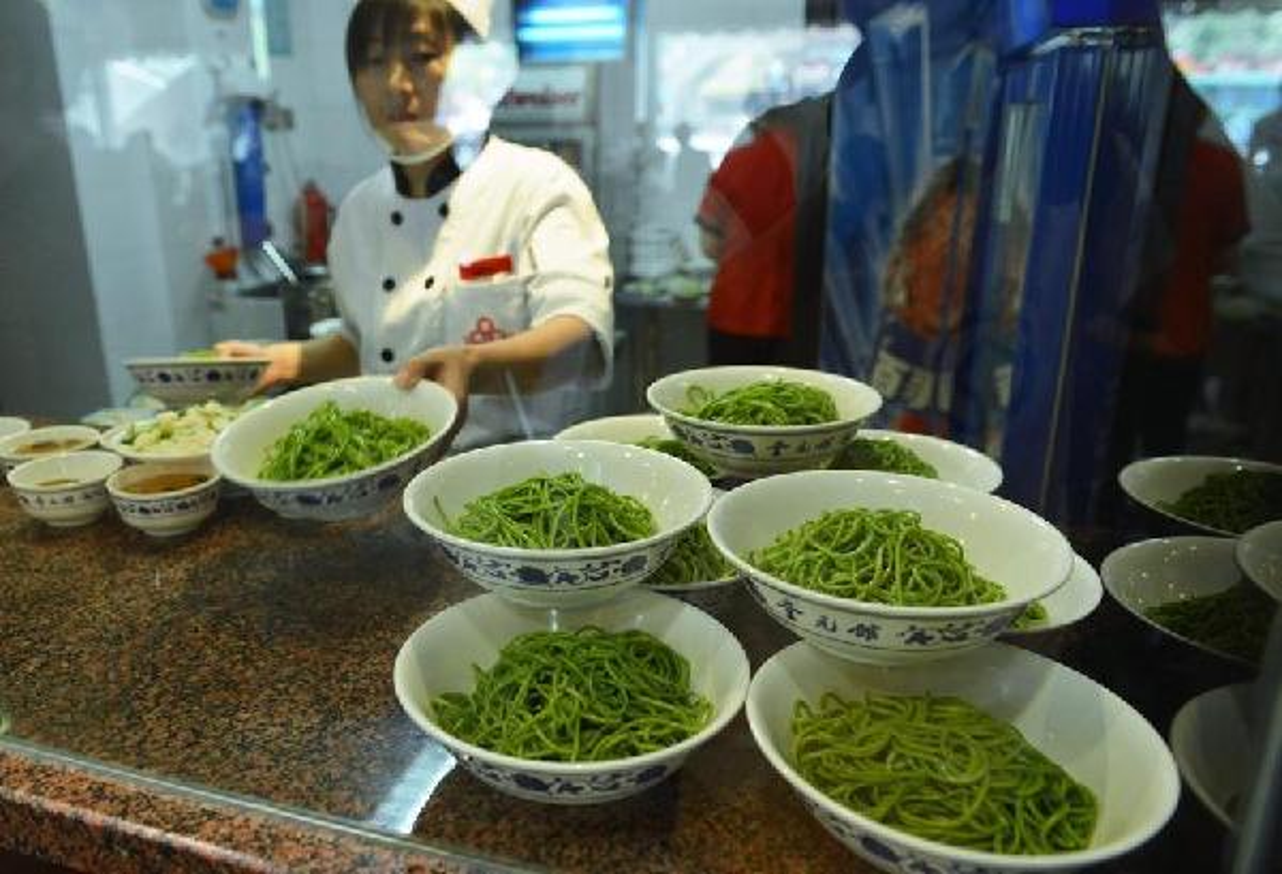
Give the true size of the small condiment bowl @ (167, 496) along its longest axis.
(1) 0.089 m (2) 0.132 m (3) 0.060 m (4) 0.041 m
1

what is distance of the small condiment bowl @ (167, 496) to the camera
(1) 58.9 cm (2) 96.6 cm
2

